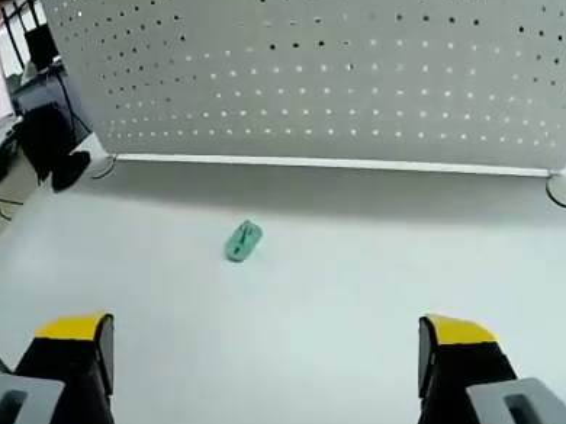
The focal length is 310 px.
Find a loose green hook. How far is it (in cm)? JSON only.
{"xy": [243, 241], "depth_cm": 29.8}
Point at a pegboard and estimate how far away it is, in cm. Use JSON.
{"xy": [360, 7], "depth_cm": 24.1}
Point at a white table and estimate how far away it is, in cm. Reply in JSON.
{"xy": [360, 312], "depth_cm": 22.3}
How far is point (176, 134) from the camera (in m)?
0.420
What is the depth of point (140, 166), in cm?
46.8
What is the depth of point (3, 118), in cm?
53.2
